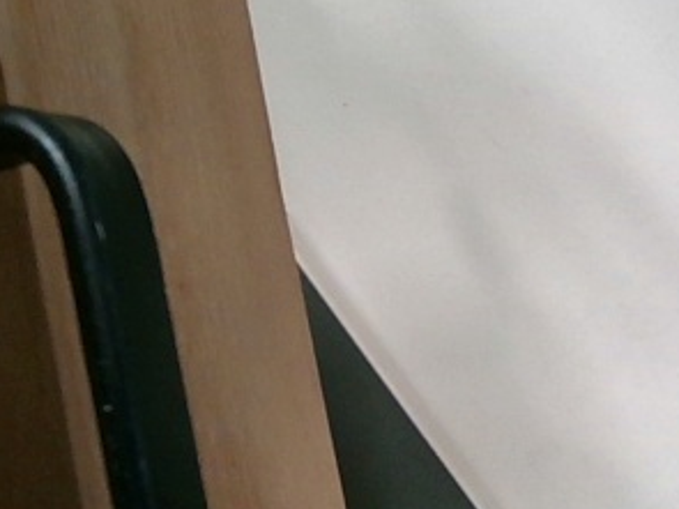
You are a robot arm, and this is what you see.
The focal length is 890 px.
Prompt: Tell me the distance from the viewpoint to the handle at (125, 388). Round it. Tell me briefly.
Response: 0.13 m or so.

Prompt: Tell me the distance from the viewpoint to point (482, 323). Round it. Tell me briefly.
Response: 0.38 m or so.

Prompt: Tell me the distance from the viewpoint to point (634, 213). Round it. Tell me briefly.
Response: 0.35 m or so.

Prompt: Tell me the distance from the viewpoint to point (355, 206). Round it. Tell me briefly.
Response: 0.41 m or so.

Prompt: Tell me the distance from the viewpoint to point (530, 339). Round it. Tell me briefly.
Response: 0.37 m or so.

